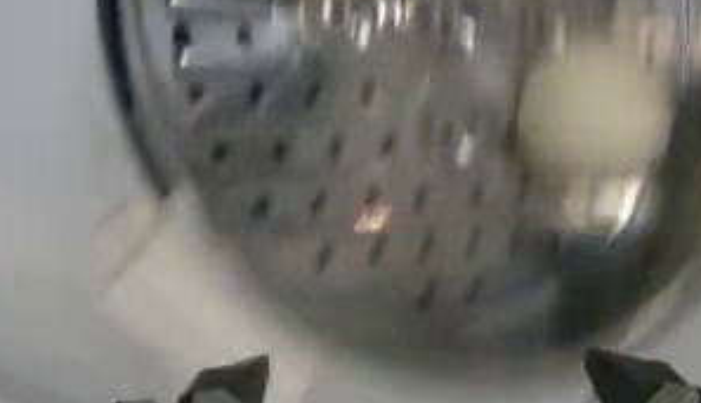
The picture puts the spot at pixel 355,154 at a depth of 34 cm.
The camera sees the spot at pixel 546,265 at a depth of 37 cm.
From the viewpoint, the spot at pixel 251,222 is farther than the spot at pixel 192,361 by approximately 5 cm.
Of the two, the spot at pixel 322,366 and the spot at pixel 350,215, the one nearest the camera is the spot at pixel 322,366.
A string stretched from the spot at pixel 322,366 to the spot at pixel 192,361 would measure 5 cm.
From where the picture was taken, the spot at pixel 76,345 is about 44 cm away.
